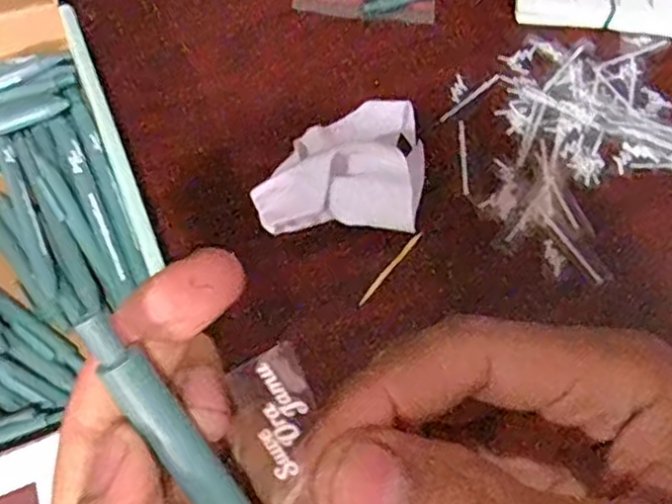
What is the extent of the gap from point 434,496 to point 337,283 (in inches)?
10.13

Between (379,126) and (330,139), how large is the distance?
0.03m

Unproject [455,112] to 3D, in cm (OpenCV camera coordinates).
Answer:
(7.6, -9.0, 44.9)

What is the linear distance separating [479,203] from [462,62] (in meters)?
0.11

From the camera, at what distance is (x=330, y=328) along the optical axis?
0.38 meters

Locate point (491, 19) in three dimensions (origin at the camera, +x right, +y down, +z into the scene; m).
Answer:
(0.108, -0.162, 0.486)

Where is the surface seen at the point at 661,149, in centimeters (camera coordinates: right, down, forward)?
(20.2, -6.3, 43.3)

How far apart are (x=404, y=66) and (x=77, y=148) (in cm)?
21.0

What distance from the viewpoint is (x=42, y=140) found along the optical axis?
40.5cm

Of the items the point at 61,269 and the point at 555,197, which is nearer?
the point at 61,269

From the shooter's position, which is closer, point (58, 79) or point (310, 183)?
point (310, 183)

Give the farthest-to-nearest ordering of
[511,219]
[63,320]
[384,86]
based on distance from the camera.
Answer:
1. [384,86]
2. [511,219]
3. [63,320]

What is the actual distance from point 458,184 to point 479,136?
4.1 cm

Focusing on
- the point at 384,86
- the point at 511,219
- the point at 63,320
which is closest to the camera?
the point at 63,320

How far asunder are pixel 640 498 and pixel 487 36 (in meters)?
0.39

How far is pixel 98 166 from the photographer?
15.15 inches

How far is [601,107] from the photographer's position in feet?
1.47

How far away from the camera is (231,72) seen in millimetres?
455

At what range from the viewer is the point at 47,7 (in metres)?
0.42

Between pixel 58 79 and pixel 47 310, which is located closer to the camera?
pixel 47 310

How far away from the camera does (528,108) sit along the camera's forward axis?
0.45 m

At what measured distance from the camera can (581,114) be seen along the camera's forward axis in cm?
44.4

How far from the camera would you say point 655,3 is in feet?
1.55
